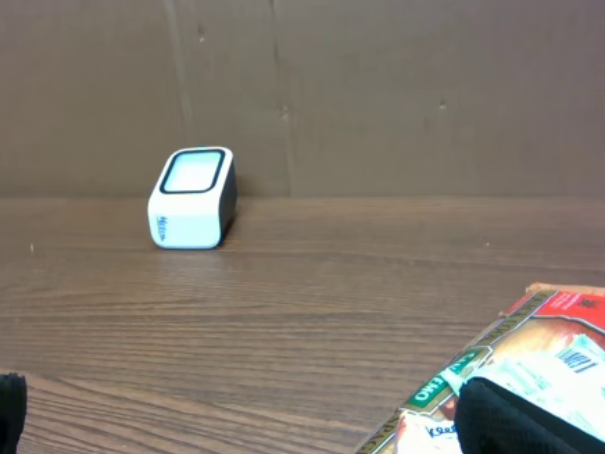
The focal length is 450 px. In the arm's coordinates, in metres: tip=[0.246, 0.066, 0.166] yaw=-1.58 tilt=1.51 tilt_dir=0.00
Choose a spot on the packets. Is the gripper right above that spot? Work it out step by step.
Packets: at (576, 370)
Going straight down, the gripper lands: below the picture
Error right in the picture ≈ 0.159 m
Error up in the picture ≈ 0.103 m
Picture right, in the arm's axes = (cos(yaw), sin(yaw)) = (cos(-1.58), sin(-1.58)) = (-0.009, -1.000)
Picture up, in the arm's axes = (-sin(yaw), cos(yaw)) = (1.000, -0.009)
Move = error right × picture right + error up × picture up = 0.159 × (-0.009, -1.000) + 0.103 × (1.000, -0.009) = (0.102, -0.160) m
Goal = tip + move = (0.246, 0.066) + (0.102, -0.160) = (0.348, -0.094) m
Length of the move = √(0.102² + (-0.160)²) = 0.190 m
Lined up (within 0.02 m)? 0.190 ≥ 0.02, so no
